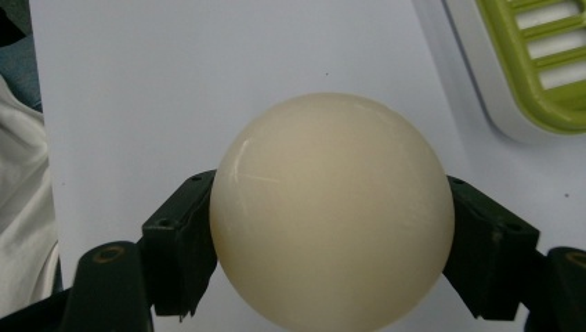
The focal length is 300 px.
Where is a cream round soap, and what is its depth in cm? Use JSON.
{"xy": [332, 206], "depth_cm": 7.2}
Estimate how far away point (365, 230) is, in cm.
7.2
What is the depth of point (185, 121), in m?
0.167
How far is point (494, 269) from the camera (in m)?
0.066
